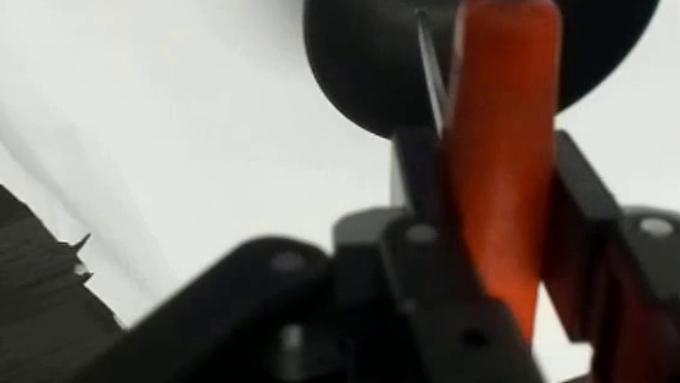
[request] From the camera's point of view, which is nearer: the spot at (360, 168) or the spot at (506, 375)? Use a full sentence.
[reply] Looking at the spot at (360, 168) and the spot at (506, 375), the camera sits closer to the spot at (506, 375).
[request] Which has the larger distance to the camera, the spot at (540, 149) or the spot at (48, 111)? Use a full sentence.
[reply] Between the spot at (540, 149) and the spot at (48, 111), the more distant from the lens is the spot at (48, 111).
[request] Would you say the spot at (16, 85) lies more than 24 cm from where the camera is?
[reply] yep
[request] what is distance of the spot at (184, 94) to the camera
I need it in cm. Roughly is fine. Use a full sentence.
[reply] The camera is separated from the spot at (184, 94) by 44 cm.
